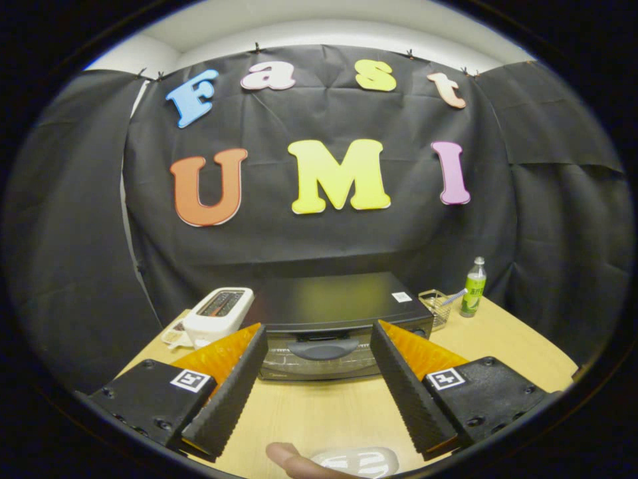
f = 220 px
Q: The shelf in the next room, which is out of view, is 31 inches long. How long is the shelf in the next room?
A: 31 inches
Q: How far into the scene is the green bottle located at 474,289, counting from the camera?
A: I'd estimate 0.466 m.
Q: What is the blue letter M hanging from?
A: The M is yellow, on a black curtain.
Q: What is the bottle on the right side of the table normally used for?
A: It is normally used to hold a drink.
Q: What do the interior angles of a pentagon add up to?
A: The interior angles of a pentagon add up to 540 degrees.
Q: How much distance lies between the black toaster oven located at 335,307 and the green bottle located at 474,289, point to point?
A: Approximately 0.412 m.
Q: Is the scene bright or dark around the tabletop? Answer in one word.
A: Bright
Q: The black toaster oven located at 335,307 vs pixel 270,186, which is nearer the lens?
A: The black toaster oven located at 335,307.
